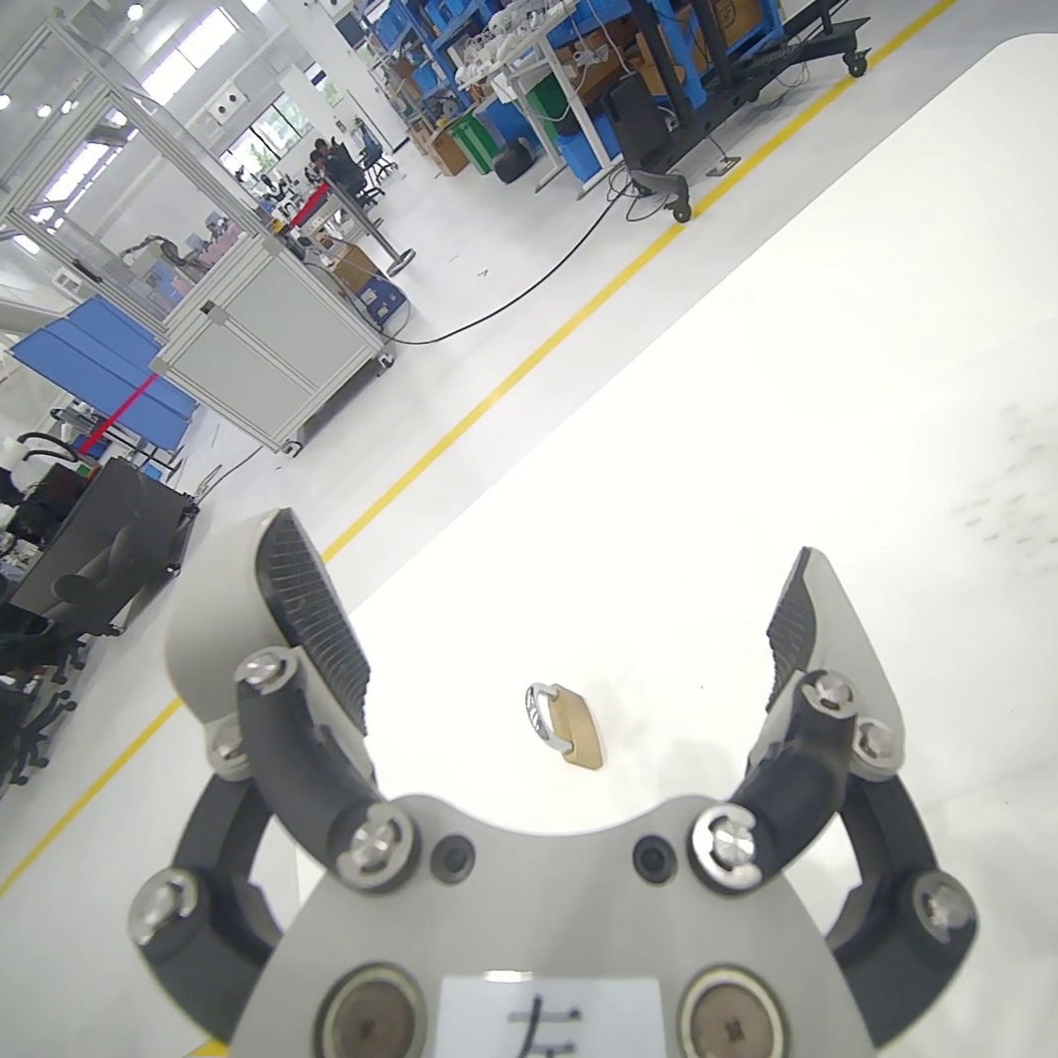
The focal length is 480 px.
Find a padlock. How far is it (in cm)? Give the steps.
Pixel: (566, 723)
Edges: (544, 684), (587, 769)
Apparent span = √((587 − 544)² + (769 − 684)²) = 95 px
Physical span ≈ 5.3 cm
Depth = focal length × physical span / apparent span = 480 × 5.3 / 95 = 26.8 cm
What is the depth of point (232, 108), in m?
4.86
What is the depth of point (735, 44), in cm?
209.8
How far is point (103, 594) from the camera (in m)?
2.80
